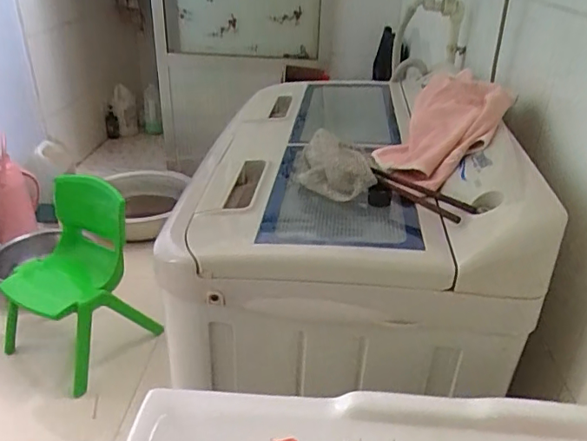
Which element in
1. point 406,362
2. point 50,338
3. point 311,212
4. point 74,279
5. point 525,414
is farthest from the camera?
point 50,338

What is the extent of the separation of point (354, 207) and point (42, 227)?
209.2cm

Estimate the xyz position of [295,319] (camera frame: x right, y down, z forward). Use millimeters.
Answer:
(2, 111, 592)

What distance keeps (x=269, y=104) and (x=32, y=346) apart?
1328 millimetres

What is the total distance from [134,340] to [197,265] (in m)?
1.335

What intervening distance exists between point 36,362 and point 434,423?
1.724 meters

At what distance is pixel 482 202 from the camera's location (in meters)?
0.591

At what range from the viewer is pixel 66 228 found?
1873 mm

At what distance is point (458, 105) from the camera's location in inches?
29.14

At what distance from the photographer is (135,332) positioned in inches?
69.45

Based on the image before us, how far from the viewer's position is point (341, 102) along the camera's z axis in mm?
1111

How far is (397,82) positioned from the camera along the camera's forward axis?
1.179 meters

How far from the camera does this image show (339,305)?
569 millimetres

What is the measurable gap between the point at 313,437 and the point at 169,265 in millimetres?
257

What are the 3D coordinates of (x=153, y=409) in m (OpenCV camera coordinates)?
(-0.135, 0.182, 0.507)

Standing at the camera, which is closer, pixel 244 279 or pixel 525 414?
pixel 525 414

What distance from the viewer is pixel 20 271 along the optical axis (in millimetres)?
1669

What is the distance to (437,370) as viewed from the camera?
0.625 meters

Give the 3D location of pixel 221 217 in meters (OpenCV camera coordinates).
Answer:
(-0.091, -0.004, 0.672)

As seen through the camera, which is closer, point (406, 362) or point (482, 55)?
point (406, 362)

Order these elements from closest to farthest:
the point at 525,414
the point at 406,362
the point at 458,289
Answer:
the point at 525,414, the point at 458,289, the point at 406,362

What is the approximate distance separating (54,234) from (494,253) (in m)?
2.065
